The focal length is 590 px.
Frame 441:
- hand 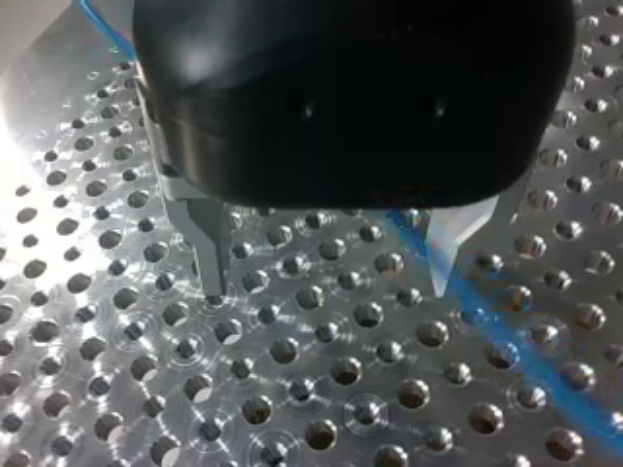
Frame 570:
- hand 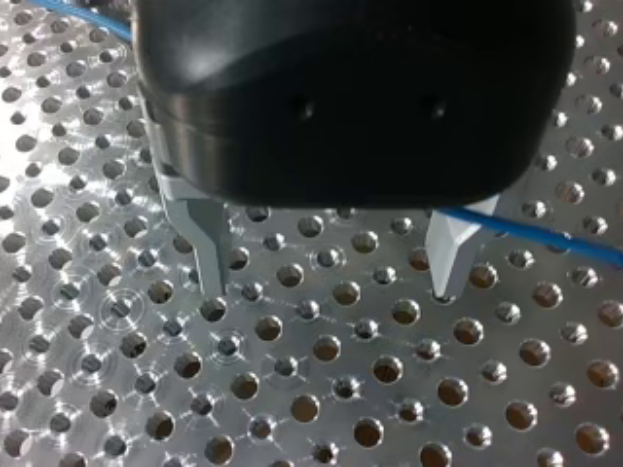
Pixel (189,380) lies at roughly 0.188 m from the camera.
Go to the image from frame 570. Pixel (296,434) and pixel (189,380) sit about 0.039 m from each other.
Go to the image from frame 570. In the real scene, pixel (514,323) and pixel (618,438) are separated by 0.043 m, point to point.
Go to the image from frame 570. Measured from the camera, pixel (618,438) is 0.174 m away.
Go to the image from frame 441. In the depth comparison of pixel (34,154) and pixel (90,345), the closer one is pixel (90,345).
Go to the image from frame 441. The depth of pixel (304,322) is 0.189 m.
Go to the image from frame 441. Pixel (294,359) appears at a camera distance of 0.183 m.
